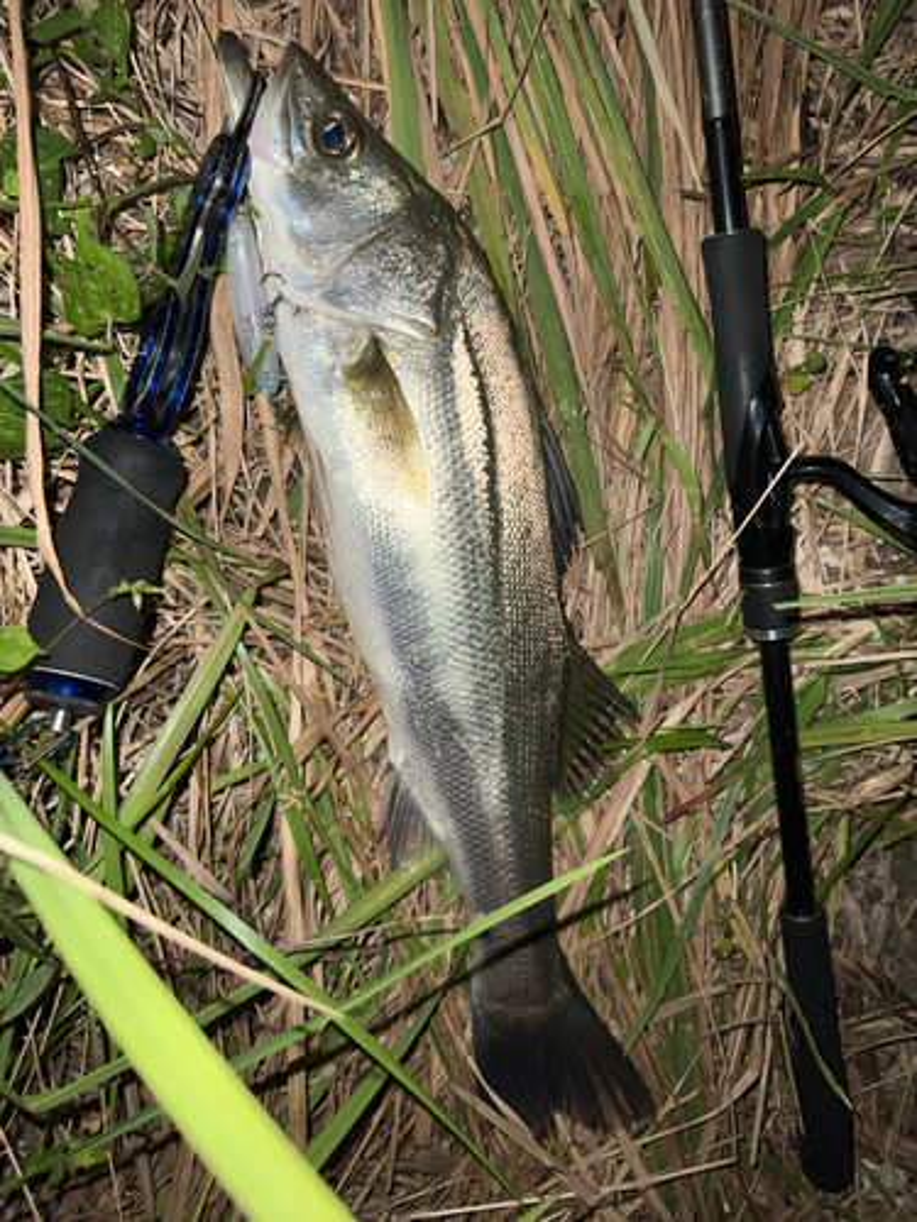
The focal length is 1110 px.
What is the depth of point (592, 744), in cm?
41.9
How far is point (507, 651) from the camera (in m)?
0.38
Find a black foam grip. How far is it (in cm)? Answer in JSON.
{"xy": [805, 1064], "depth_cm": 43.4}
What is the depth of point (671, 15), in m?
0.43
